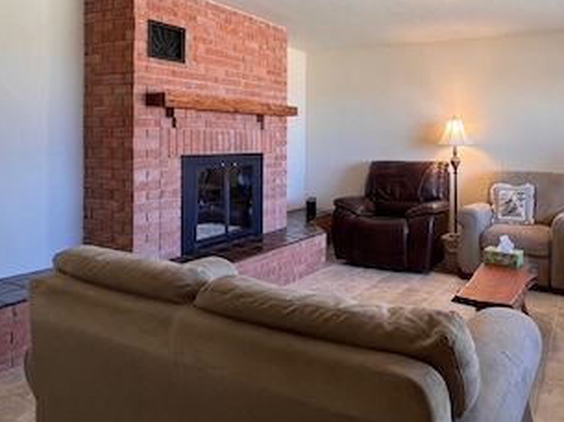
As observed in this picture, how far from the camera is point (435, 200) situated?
461cm

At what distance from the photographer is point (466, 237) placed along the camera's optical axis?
3939mm

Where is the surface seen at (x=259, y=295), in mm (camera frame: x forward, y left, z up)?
(1272, 44, -200)

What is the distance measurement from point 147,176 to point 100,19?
3.59 ft

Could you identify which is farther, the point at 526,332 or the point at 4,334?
the point at 4,334

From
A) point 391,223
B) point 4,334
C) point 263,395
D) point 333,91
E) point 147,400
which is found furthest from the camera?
point 333,91

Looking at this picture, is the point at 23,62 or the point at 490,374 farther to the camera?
the point at 23,62

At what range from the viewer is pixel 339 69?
17.9ft

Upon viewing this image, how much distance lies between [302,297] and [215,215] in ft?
9.13

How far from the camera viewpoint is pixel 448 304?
3.43 meters

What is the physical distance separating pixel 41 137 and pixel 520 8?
355 cm

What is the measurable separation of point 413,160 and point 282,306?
421 cm

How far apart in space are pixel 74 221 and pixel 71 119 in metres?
0.69

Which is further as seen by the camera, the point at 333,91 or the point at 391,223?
the point at 333,91

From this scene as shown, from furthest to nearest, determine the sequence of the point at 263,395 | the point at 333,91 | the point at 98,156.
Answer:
1. the point at 333,91
2. the point at 98,156
3. the point at 263,395

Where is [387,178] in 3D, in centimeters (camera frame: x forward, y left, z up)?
(487, -112, 36)

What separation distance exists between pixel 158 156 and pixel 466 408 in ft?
8.99

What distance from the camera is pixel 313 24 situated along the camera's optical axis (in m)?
4.20

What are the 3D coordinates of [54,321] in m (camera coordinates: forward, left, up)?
(1.63, 0.67, -0.31)

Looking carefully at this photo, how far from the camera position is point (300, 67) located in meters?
5.64

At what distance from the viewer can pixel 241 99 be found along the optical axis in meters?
3.96

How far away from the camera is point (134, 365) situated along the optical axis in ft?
4.66

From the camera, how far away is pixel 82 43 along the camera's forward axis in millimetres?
3359
